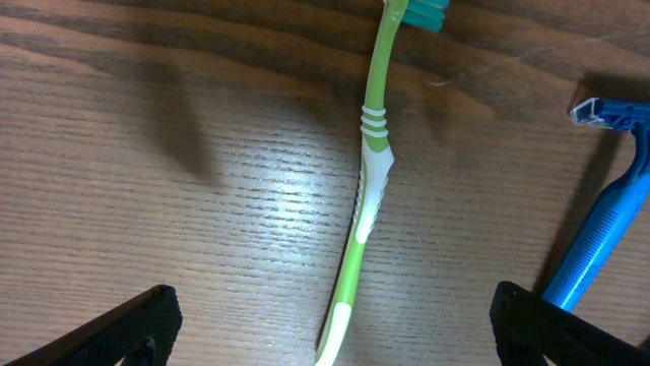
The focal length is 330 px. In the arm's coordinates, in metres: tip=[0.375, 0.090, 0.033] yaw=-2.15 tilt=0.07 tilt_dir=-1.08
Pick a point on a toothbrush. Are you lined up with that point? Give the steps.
Toothbrush: at (363, 203)
Spot straight below the gripper: (321, 223)
Error right in the picture: about 0.015 m
Error up in the picture: about 0.014 m
Picture right, in the arm's axes = (cos(yaw), sin(yaw)) = (cos(-2.15), sin(-2.15)) = (-0.547, -0.837)
Picture up, in the arm's axes = (-sin(yaw), cos(yaw)) = (0.837, -0.547)
Move = error right * picture right + error up * picture up = 0.015 * (-0.547, -0.837) + 0.014 * (0.837, -0.547) = (0.004, -0.020) m
Target = tip + move = (0.375, 0.090) + (0.004, -0.020) = (0.379, 0.070) m
Length of the move = sqrt(0.004^2 + (-0.020)^2) = 0.02040 m
Lined up (within 0.02 m)? 0.02040 >= 0.02, so no
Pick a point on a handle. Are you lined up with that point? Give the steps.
Handle: at (330, 330)
Spot straight below the gripper: (321, 223)
Error right in the picture: about 0.004 m
Error up in the picture: about -0.051 m
Picture right, in the arm's axes = (cos(yaw), sin(yaw)) = (cos(-2.15), sin(-2.15)) = (-0.547, -0.837)
Picture up, in the arm's axes = (-sin(yaw), cos(yaw)) = (0.837, -0.547)
Move = error right * picture right + error up * picture up = 0.004 * (-0.547, -0.837) + (-0.051) * (0.837, -0.547) = (-0.045, 0.025) m
Target = tip + move = (0.375, 0.090) + (-0.045, 0.025) = (0.330, 0.115) m
Length of the move = sqrt((-0.045)^2 + 0.025^2) = 0.051 m
Lined up (within 0.02 m)? 0.051 >= 0.02, so no
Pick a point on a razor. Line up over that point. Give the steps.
Razor: at (600, 234)
Spot straight below the gripper: (321, 223)
Error right in the picture: about 0.105 m
Error up in the picture: about 0.004 m
Picture right, in the arm's axes = (cos(yaw), sin(yaw)) = (cos(-2.15), sin(-2.15)) = (-0.547, -0.837)
Picture up, in the arm's axes = (-sin(yaw), cos(yaw)) = (0.837, -0.547)
Move = error right * picture right + error up * picture up = 0.105 * (-0.547, -0.837) + 0.004 * (0.837, -0.547) = (-0.054, -0.090) m
Target = tip + move = (0.375, 0.090) + (-0.054, -0.090) = (0.321, 0.000) m
Length of the move = sqrt((-0.054)^2 + (-0.090)^2) = 0.105 m
Lined up before moving (within 0.02 m)? 0.105 >= 0.02, so no
